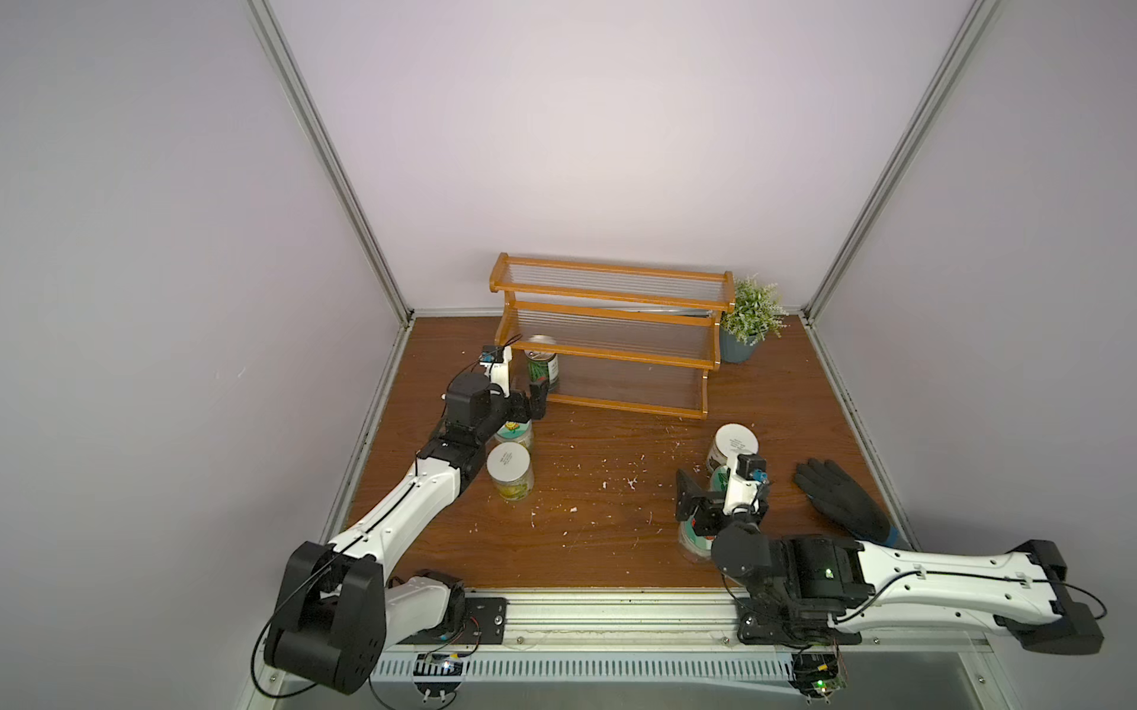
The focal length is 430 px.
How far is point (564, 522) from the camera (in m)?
0.863
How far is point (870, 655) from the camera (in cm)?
72.7
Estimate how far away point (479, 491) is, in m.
0.904
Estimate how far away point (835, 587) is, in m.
0.493
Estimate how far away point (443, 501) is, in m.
0.576
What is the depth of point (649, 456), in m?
0.949
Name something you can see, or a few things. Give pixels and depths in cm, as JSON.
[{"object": "small potted green plant", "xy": [758, 315], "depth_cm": 98.1}]
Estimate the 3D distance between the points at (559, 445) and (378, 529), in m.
0.522
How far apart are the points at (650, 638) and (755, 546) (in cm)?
36.6
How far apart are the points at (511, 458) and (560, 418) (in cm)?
20.0
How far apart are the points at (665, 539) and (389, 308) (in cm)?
94.1
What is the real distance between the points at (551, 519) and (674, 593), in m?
0.266
